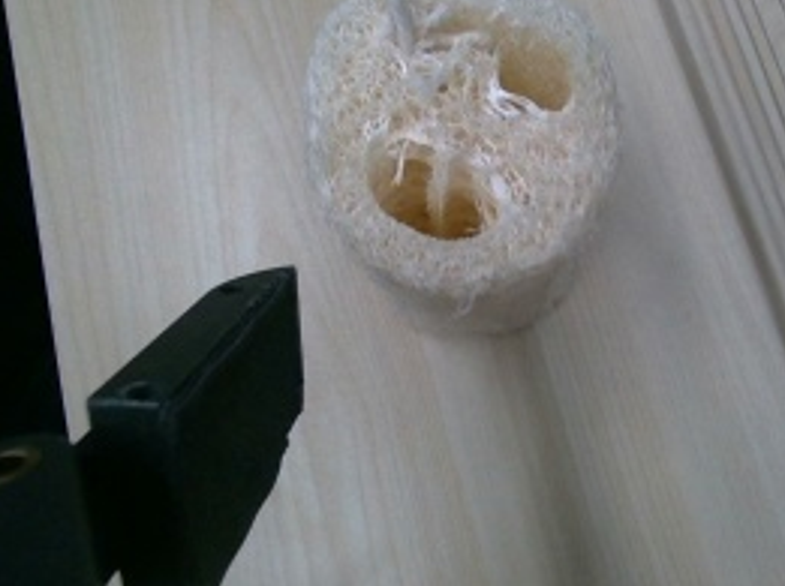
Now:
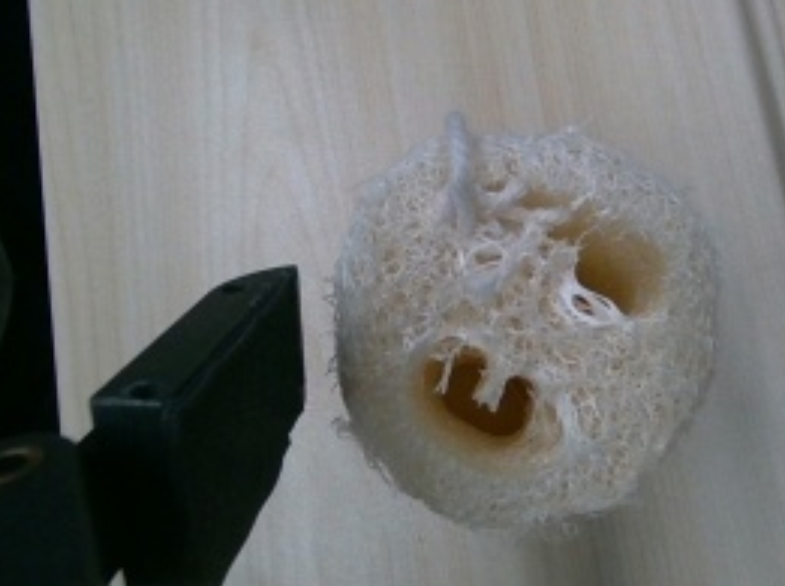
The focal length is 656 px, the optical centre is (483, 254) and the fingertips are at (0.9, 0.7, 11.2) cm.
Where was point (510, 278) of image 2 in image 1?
[445, 82]
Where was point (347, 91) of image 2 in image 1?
[301, 29]
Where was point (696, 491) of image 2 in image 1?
[638, 338]
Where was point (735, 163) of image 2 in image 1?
[645, 61]
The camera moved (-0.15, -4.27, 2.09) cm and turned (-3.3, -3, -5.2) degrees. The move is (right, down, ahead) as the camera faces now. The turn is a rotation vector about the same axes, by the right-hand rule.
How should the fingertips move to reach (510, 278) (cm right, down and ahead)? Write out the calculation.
In image 1: (445, 82)
Lens distortion: small
Without the rotation = (445, 82) rotated by (3.3, 3, 5.2) degrees = (497, 40)
Shift in y = 40 - 278 = -238 px
Pixels from centre = 40 - 254 = -214 px
Depth = (focal length * move down - pixels from centre * move ahead) / shift = (656 * (-4.27) - (-214) * 2.09) / (-238) = (-2801.12 - (-447.26)) / (-238) = -2353.86 / (-238) = 9.9 cm
Right of the camera = (x - centre x) * depth / focal length = (510 - 483) * 9.9 / 656 = 0.4 cm
Down from the camera = (y - centre y) * depth / focal length = (278 - 254) * 9.9 / 656 = 0.4 cm
Offset = (right, down, depth) - fingertips = (0.4, 0.4, 9.9) - (0.9, 0.7, 11.2) = (-0.5, -0.3, -1.3) cm
Would closing now pinch that exact spot? yes
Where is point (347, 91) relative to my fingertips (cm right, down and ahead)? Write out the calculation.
In image 1: (301, 29)
Lens distortion: small
Without the rotation = (301, 29) rotated by (3.3, 3, 5.2) degrees = (357, -25)
Shift in y = -25 - 91 = -116 px
Pixels from centre = -25 - 254 = -279 px
Depth = (focal length * move down - pixels from centre * move ahead) / shift = (656 * (-4.27) - (-279) * 2.09) / (-116) = (-2801.12 - (-583.11)) / (-116) = -2218.01 / (-116) = 19.1 cm
Right of the camera = (x - centre x) * depth / focal length = (347 - 483) * 19.1 / 656 = -4.0 cm
Down from the camera = (y - centre y) * depth / focal length = (91 - 254) * 19.1 / 656 = -4.7 cm
Offset = (right, down, depth) - fingertips = (-4.0, -4.7, 19.1) - (0.9, 0.7, 11.2) = (-4.9, -5.4, 7.9) cm
Would closing now pinch that exact spot? no
